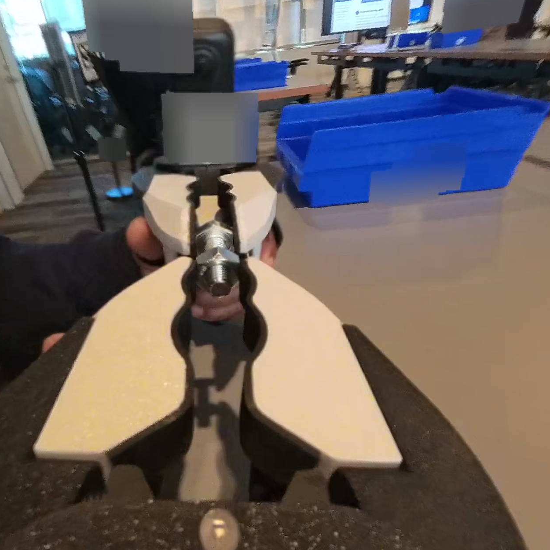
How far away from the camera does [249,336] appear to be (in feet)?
0.344

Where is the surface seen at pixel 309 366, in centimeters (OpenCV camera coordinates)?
(0.7, 2.2, 8.5)

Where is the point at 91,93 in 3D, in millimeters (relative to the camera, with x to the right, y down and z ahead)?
(-1085, -1049, 1940)

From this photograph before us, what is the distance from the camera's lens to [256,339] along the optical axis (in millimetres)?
98

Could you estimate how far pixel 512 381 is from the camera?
0.849ft

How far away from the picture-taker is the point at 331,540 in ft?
0.165

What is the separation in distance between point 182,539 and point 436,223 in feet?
1.533

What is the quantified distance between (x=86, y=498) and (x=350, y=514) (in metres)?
0.042

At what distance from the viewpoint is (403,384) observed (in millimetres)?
84

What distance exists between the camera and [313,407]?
0.245 ft

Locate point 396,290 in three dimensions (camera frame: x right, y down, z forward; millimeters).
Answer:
(104, 16, 344)

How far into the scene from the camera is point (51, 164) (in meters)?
3.597

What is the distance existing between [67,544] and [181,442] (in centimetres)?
3.1

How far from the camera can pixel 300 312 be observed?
0.102 metres

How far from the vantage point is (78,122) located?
198.4cm
